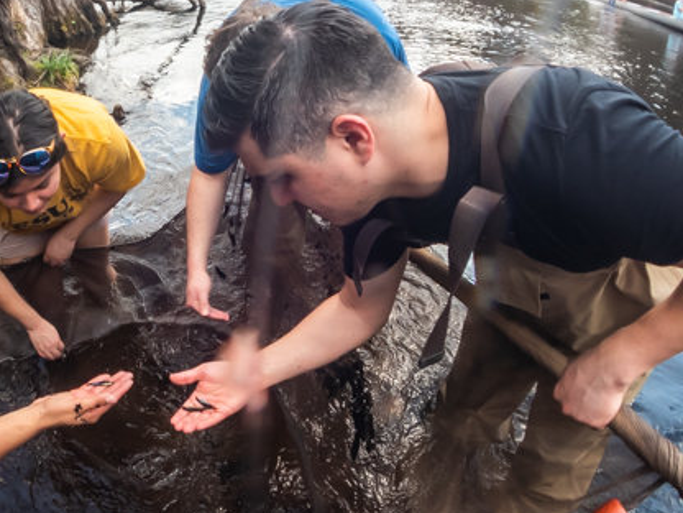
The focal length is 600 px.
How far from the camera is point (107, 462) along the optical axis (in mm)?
2743

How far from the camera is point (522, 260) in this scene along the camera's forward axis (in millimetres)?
1976

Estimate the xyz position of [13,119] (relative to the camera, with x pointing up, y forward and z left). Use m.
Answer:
(0.56, 2.27, 1.33)

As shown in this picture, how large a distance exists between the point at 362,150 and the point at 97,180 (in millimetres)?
1954

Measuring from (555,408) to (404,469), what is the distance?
0.90 m

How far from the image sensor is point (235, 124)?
1552 mm

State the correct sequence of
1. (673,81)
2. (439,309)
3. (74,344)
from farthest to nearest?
1. (673,81)
2. (439,309)
3. (74,344)

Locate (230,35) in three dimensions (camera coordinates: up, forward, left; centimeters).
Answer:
(82, 221, 42)

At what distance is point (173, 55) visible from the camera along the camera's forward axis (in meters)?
10.1

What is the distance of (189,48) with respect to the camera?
1047cm

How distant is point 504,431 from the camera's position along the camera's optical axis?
9.68 ft

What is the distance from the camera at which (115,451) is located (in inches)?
110

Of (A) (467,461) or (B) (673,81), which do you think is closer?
(A) (467,461)

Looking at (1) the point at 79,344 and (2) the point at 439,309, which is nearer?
(1) the point at 79,344

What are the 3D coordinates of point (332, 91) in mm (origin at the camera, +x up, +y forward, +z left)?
(397, 1469, 29)

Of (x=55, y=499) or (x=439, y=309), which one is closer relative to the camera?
(x=55, y=499)

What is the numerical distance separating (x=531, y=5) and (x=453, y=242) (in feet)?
51.0

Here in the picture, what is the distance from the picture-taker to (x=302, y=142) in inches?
59.4

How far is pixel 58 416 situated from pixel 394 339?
2239 mm

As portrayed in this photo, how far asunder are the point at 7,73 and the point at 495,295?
682cm

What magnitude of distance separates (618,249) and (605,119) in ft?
1.08

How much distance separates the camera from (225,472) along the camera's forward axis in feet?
8.97

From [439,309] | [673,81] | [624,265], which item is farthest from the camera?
[673,81]
